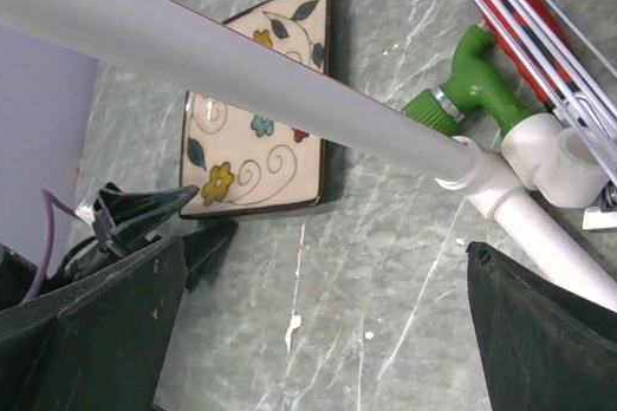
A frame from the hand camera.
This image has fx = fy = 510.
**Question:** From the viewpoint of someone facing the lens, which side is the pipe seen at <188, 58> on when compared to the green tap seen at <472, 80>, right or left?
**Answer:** right

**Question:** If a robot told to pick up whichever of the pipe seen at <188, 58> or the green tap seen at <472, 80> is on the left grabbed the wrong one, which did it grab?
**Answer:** the green tap

